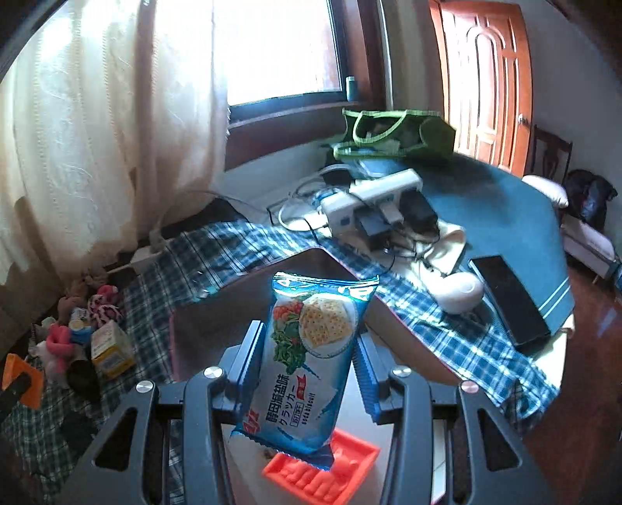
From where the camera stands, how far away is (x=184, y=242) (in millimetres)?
356

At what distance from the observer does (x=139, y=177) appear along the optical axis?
0.339 meters

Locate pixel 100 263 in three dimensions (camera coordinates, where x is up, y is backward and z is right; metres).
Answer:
(0.003, -0.349, -0.415)

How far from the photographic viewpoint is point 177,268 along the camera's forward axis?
0.344 metres

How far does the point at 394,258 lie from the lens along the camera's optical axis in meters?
0.346

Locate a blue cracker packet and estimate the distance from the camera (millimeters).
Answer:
[311,357], 90 millimeters

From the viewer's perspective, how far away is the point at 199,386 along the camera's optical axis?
0.218ft

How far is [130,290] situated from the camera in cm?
32.6

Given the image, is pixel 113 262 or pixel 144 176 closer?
pixel 144 176

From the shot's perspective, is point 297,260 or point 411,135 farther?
point 411,135

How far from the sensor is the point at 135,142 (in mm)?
298

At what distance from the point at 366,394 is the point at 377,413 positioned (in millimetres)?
13

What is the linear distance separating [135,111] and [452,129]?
2.575 ft

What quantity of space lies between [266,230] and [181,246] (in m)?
0.146

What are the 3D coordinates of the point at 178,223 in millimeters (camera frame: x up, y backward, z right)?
(88, -459, -275)

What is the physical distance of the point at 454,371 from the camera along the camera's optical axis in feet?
0.414

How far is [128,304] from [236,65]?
0.740m

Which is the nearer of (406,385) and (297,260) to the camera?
(406,385)
